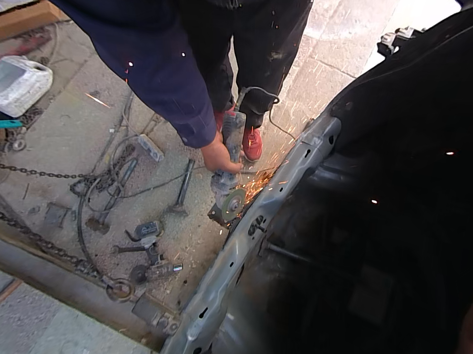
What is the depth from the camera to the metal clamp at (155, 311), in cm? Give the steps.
Edges: (136, 301), (177, 328)
Physical size across the line of sight ≈ 12.4 cm
Apparent size = √((177 - 136)² + (328 - 301)²) = 49 px
Focal length ≈ 230 px
Distance from the camera = focal length × physical size / apparent size = 230 × 12.4 / 49 = 58.2 cm
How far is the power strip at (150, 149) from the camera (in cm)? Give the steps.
Edges: (139, 135), (162, 159)
Physical size across the line of sight ≈ 17.9 cm
Apparent size = √((162 - 139)² + (159 - 135)²) = 33 px
Distance from the camera = focal length × physical size / apparent size = 230 × 17.9 / 33 = 124.8 cm
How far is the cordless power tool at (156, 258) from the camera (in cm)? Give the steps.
Edges: (156, 220), (156, 280)
Physical size across the line of sight ≈ 28.4 cm
Apparent size = 280 - 220 = 60 px
Distance from the camera = focal length × physical size / apparent size = 230 × 28.4 / 60 = 108.9 cm
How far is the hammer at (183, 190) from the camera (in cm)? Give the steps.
Edges: (189, 158), (181, 215)
Physical size across the line of sight ≈ 29.6 cm
Apparent size = √((189 - 181)² + (215 - 158)²) = 58 px
Distance from the camera = focal length × physical size / apparent size = 230 × 29.6 / 58 = 117.4 cm
